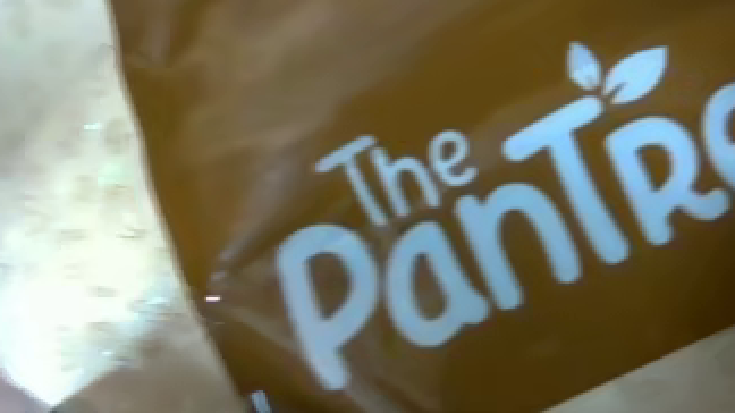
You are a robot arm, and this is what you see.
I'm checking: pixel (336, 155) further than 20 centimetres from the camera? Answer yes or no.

No.

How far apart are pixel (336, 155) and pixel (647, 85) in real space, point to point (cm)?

3.9

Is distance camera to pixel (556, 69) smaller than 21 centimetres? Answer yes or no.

Yes.

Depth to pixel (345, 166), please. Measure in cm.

9.3

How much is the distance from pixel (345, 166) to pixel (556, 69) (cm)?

2.9

